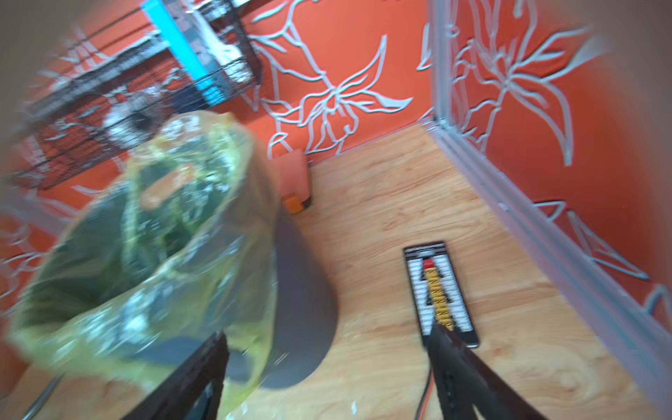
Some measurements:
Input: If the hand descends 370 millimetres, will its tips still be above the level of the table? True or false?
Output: False.
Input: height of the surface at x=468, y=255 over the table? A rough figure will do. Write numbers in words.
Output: Zero millimetres.
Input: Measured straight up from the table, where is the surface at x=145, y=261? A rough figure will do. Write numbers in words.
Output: Two hundred twelve millimetres.
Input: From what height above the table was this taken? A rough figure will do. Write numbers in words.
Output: Three hundred seventy-four millimetres.
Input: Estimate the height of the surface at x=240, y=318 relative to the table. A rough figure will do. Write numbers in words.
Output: Two hundred two millimetres.
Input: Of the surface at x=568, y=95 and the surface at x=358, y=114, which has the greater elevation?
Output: The surface at x=568, y=95.
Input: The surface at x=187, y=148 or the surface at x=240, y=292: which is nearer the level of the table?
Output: The surface at x=240, y=292.
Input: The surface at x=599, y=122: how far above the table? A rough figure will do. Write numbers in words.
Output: One hundred thirty-one millimetres.
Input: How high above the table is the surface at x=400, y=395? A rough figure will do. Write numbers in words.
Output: Zero millimetres.
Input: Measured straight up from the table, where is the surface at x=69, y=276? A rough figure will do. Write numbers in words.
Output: Two hundred sixty-three millimetres.
